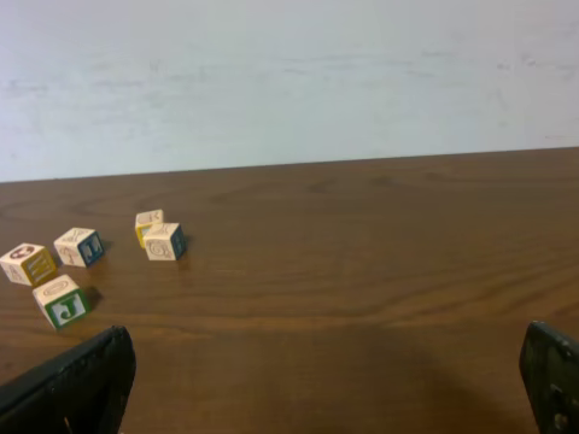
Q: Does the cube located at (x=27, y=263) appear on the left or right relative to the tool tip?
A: left
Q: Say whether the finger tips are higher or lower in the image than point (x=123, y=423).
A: higher
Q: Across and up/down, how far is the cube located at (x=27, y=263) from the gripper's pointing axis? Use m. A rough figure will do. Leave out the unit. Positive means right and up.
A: -0.29, -0.13
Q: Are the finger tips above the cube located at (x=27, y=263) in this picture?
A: no
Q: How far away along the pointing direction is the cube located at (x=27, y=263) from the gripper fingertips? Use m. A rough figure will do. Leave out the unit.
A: 0.25
